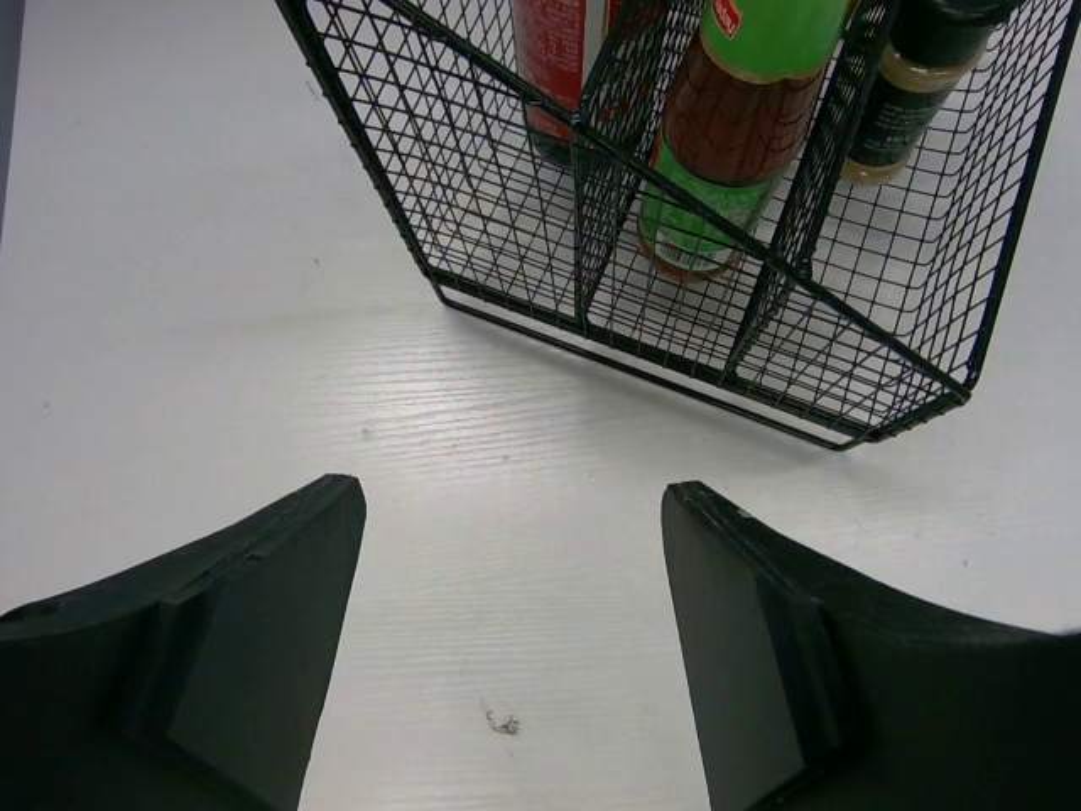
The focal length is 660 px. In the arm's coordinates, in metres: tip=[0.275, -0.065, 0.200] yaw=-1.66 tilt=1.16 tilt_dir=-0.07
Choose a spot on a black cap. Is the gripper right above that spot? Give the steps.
Black cap: pixel (936, 32)
Where the gripper would land: (539, 551)
Offset right in the picture: about 0.150 m
Offset up in the picture: about 0.177 m
Picture right, in the arm's axes = (cos(yaw), sin(yaw)) = (cos(-1.66), sin(-1.66)) = (-0.089, -0.996)
Picture up, in the arm's axes = (-sin(yaw), cos(yaw)) = (0.996, -0.089)
Move = offset right * picture right + offset up * picture up = 0.150 * (-0.089, -0.996) + 0.177 * (0.996, -0.089) = (0.163, -0.165) m
Target = tip + move = (0.275, -0.065) + (0.163, -0.165) = (0.438, -0.230) m
Distance to move = sqrt(0.163^2 + (-0.165)^2) = 0.232 m
Lined up (within 0.02 m)? 0.232 >= 0.02, so no
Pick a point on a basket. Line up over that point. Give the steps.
Basket: pixel (865, 333)
Where the gripper would land: (539, 551)
Offset right in the picture: about 0.105 m
Offset up in the picture: about 0.057 m
Picture right, in the arm's axes = (cos(yaw), sin(yaw)) = (cos(-1.66), sin(-1.66)) = (-0.089, -0.996)
Picture up, in the arm's axes = (-sin(yaw), cos(yaw)) = (0.996, -0.089)
Move = offset right * picture right + offset up * picture up = 0.105 * (-0.089, -0.996) + 0.057 * (0.996, -0.089) = (0.047, -0.110) m
Target = tip + move = (0.275, -0.065) + (0.047, -0.110) = (0.322, -0.175) m
Distance to move = sqrt(0.047^2 + (-0.110)^2) = 0.120 m
Lined up before the move (within 0.02 m)? 0.120 >= 0.02, so no
